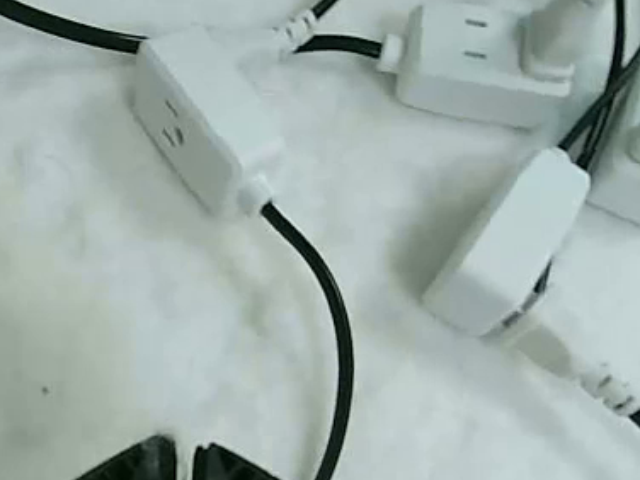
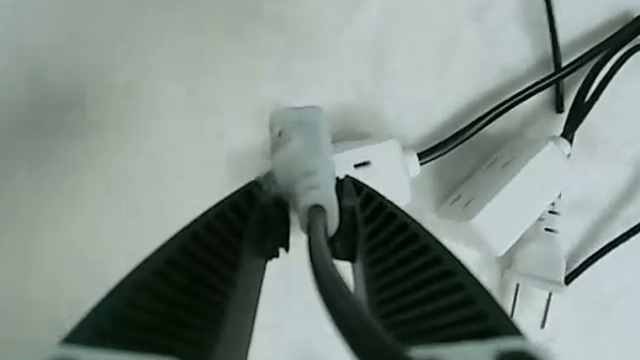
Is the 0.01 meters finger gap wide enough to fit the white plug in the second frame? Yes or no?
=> no
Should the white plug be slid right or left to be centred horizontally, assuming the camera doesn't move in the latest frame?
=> left
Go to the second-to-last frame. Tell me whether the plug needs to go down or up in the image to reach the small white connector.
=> down
